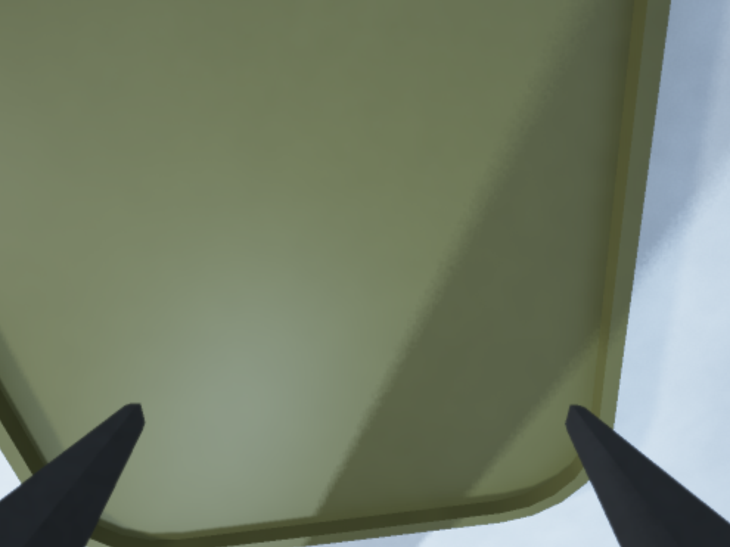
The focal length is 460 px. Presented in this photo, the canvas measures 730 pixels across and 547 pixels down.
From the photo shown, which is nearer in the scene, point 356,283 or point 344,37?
point 344,37

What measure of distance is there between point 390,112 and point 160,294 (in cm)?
11.2

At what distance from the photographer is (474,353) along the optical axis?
19.9 centimetres

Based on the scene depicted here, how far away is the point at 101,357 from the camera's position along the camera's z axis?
19.3 centimetres

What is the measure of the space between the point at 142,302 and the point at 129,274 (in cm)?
1.3

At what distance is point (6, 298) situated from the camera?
0.180 meters

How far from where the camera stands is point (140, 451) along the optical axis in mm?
215

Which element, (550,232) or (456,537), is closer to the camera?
(550,232)

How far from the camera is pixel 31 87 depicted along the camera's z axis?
14.9 centimetres

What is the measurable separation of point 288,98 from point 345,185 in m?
0.035

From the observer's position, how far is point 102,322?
186 millimetres

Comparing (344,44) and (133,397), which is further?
(133,397)

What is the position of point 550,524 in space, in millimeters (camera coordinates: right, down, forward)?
(102, 137, 252)

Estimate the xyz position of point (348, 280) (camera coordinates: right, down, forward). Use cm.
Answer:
(-0.6, 0.3, 18.2)

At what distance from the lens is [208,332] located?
190 millimetres

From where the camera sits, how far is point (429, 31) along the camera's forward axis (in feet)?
0.479

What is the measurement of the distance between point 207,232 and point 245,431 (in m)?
0.097
